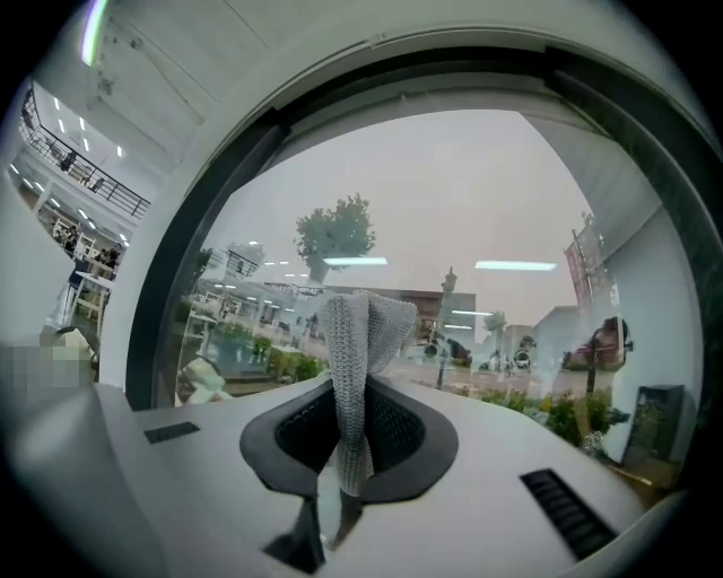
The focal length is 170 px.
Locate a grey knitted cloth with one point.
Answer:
[359,338]

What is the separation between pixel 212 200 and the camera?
60.4 cm

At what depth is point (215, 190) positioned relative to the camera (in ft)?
1.98

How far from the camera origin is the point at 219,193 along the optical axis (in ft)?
2.05
